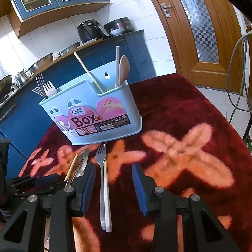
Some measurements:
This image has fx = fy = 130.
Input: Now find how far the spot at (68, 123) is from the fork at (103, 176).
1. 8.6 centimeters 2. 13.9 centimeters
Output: 2.
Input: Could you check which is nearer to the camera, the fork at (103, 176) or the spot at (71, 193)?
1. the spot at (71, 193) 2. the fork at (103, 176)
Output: 1.
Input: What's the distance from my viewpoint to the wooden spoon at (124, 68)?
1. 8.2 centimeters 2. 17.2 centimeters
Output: 2.
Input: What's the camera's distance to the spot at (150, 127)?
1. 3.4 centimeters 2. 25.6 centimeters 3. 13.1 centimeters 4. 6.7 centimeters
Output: 2.
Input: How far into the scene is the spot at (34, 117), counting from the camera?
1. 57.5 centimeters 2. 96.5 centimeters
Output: 1.
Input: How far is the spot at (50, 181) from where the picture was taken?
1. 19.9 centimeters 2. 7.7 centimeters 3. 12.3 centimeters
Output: 1.
